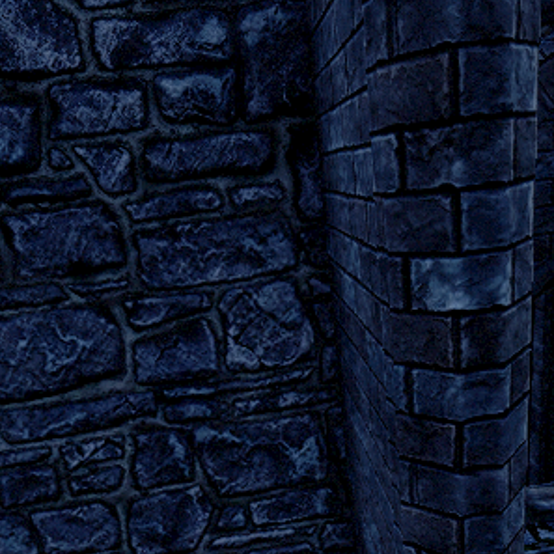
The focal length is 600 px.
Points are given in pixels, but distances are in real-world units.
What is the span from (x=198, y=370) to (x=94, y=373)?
2.10 ft

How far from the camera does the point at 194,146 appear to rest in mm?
3544

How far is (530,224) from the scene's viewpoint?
200 centimetres

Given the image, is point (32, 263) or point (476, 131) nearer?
point (476, 131)

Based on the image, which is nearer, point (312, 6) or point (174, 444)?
point (312, 6)

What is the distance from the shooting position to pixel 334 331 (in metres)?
3.73

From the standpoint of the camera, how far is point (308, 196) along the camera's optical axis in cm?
362

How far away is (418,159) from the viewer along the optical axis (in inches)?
74.1

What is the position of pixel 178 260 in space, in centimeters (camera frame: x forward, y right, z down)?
(363, -57, -7)

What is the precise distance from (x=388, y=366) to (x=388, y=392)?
0.11 m

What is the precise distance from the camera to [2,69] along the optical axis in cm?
344

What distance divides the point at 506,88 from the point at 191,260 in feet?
7.28

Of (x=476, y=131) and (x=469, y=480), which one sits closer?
(x=476, y=131)

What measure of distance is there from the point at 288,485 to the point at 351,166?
2264mm

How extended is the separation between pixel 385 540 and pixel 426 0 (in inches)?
88.4

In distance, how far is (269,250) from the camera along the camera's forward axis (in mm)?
3653

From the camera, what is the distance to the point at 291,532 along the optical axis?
3.95 meters

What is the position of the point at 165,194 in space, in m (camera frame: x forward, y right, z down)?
(3.57, -0.63, -0.43)

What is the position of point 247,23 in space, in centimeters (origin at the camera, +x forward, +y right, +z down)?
(347, -15, -128)

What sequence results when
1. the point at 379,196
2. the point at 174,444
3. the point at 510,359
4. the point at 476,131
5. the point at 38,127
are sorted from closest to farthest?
the point at 476,131
the point at 510,359
the point at 379,196
the point at 38,127
the point at 174,444

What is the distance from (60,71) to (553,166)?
3.23 meters

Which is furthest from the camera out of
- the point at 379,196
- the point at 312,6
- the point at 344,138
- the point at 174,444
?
the point at 174,444

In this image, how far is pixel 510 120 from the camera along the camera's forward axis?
1.81 meters
